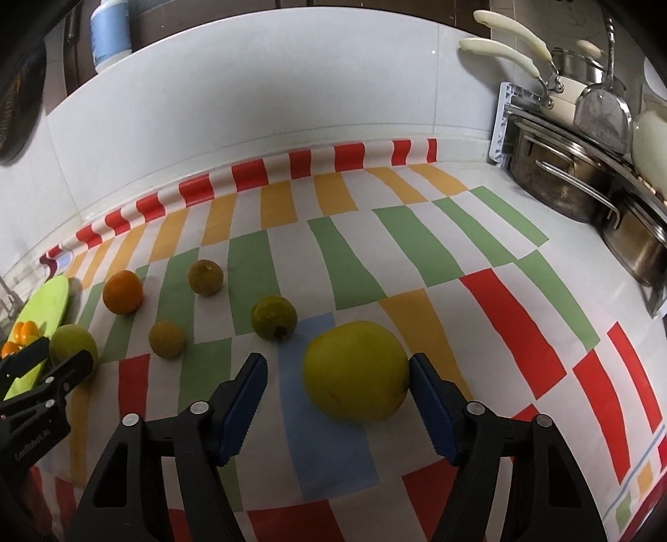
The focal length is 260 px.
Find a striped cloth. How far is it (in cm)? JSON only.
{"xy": [420, 251], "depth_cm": 21.0}
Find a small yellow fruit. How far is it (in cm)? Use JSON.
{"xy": [165, 335], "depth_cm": 13.8}
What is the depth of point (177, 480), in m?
0.091
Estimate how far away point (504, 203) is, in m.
0.241
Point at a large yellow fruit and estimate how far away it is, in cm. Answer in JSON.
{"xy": [355, 367], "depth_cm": 9.9}
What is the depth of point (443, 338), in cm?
15.2
